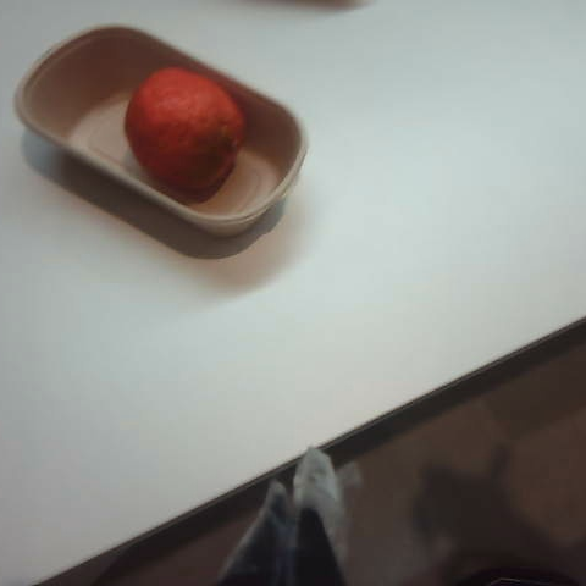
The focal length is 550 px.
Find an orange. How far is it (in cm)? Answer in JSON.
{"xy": [183, 121], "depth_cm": 34.4}
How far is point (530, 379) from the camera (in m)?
1.16
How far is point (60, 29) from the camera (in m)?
0.45
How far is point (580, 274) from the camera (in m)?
0.41
